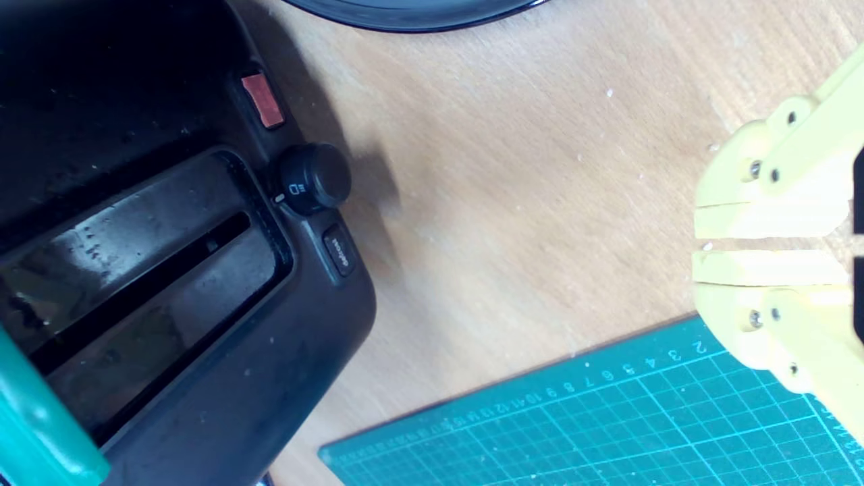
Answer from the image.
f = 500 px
Could you tell me the width of the dial at x=311, y=179 (m)? 0.036 meters
How far back from the lens is the dial at x=311, y=179 (m)? 0.243 meters
